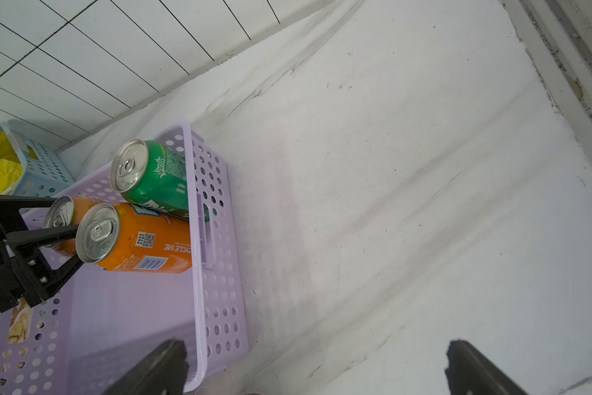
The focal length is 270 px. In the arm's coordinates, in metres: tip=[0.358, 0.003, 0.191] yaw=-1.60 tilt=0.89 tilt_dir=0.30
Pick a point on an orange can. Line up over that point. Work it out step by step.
Orange can: pixel (128, 238)
Where the gripper would land: (387, 328)
Error right in the picture ≈ -0.234 m
Error up in the picture ≈ 0.075 m
Picture right, in the arm's axes = (cos(yaw), sin(yaw)) = (cos(-1.60), sin(-1.60)) = (-0.029, -1.000)
Picture up, in the arm's axes = (-sin(yaw), cos(yaw)) = (1.000, -0.029)
Move = error right · picture right + error up · picture up = -0.234 · (-0.029, -1.000) + 0.075 · (1.000, -0.029) = (0.082, 0.232) m
Goal = tip + move = (0.358, 0.003) + (0.082, 0.232) = (0.440, 0.235) m
Distance to move = √(0.082² + 0.232²) = 0.246 m
Lined up before the move (within 0.02 m)? 0.246 ≥ 0.02, so no
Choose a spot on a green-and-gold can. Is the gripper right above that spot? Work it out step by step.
Green-and-gold can: pixel (147, 172)
Where the gripper would land: (387, 328)
Error right in the picture ≈ -0.206 m
Error up in the picture ≈ 0.130 m
Picture right, in the arm's axes = (cos(yaw), sin(yaw)) = (cos(-1.60), sin(-1.60)) = (-0.029, -1.000)
Picture up, in the arm's axes = (-sin(yaw), cos(yaw)) = (1.000, -0.029)
Move = error right · picture right + error up · picture up = -0.206 · (-0.029, -1.000) + 0.130 · (1.000, -0.029) = (0.136, 0.202) m
Goal = tip + move = (0.358, 0.003) + (0.136, 0.202) = (0.494, 0.205) m
Distance to move = √(0.136² + 0.202²) = 0.244 m
Lined up (within 0.02 m)? 0.244 ≥ 0.02, so no
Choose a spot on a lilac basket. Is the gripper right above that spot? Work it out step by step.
Lilac basket: pixel (109, 317)
Where the gripper would land: (387, 328)
Error right in the picture ≈ -0.385 m
Error up in the picture ≈ 0.002 m
Picture right, in the arm's axes = (cos(yaw), sin(yaw)) = (cos(-1.60), sin(-1.60)) = (-0.029, -1.000)
Picture up, in the arm's axes = (-sin(yaw), cos(yaw)) = (1.000, -0.029)
Move = error right · picture right + error up · picture up = -0.385 · (-0.029, -1.000) + 0.002 · (1.000, -0.029) = (0.013, 0.385) m
Goal = tip + move = (0.358, 0.003) + (0.013, 0.385) = (0.371, 0.388) m
Distance to move = √(0.013² + 0.385²) = 0.385 m
Lined up (within 0.02 m)? 0.385 ≥ 0.02, so no
